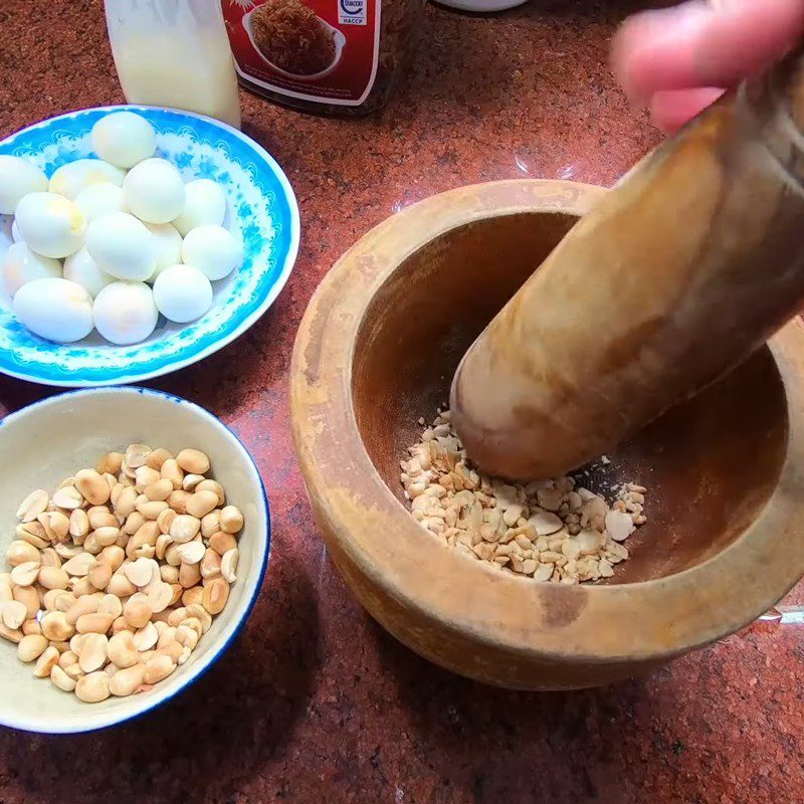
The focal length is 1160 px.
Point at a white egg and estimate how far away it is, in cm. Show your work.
Pixel: (54, 310)
Edges: (14, 296), (91, 323)
Size in the image = sqrt((91 - 14)^2 + (323 - 296)^2) = 82 px
Physical size: about 3.1 cm
Depth = focal length * physical size / size in the image = 1160 * 3.1 / 82 = 43.9 cm
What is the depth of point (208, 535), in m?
0.400
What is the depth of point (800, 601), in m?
0.423
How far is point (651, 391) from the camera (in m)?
0.325
